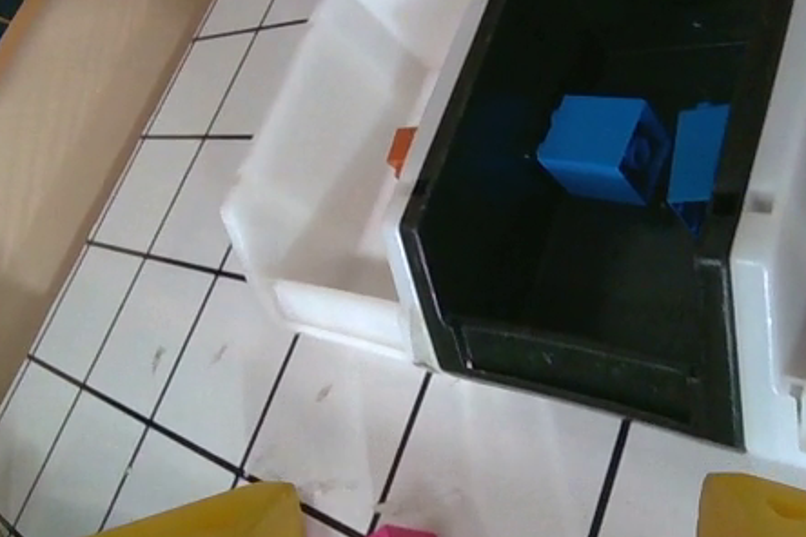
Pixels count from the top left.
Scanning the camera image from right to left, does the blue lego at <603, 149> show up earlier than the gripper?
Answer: Yes.
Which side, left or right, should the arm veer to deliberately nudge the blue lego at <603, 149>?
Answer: Right.
